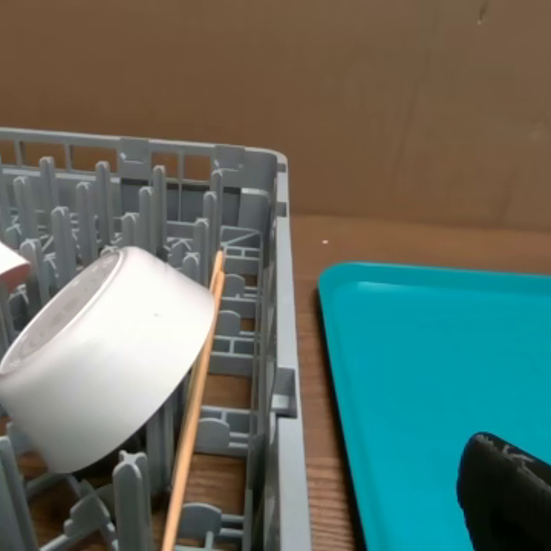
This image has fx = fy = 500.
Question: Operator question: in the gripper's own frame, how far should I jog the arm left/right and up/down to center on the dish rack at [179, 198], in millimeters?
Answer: left by 45 millimeters and down by 81 millimeters

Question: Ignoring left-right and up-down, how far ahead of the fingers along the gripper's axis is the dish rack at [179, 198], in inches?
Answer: around 17 inches

